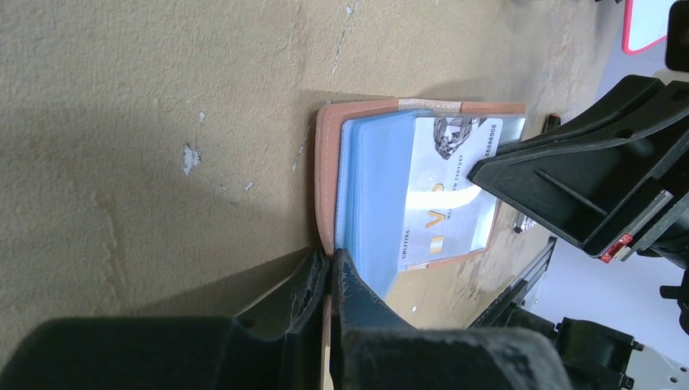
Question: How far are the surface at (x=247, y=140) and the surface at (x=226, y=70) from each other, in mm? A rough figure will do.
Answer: 22 millimeters

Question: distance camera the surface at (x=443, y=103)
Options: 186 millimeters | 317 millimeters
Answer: 186 millimeters

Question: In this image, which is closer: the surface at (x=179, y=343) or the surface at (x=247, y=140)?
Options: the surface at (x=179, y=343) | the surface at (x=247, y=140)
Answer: the surface at (x=179, y=343)

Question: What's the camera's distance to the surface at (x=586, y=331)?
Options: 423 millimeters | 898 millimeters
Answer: 423 millimeters

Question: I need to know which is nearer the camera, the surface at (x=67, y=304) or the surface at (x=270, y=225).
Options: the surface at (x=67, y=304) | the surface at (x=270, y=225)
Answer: the surface at (x=67, y=304)

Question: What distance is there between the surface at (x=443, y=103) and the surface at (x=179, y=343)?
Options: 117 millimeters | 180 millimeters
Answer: 180 millimeters

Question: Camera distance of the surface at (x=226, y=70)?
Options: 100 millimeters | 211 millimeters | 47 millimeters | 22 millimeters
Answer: 100 millimeters

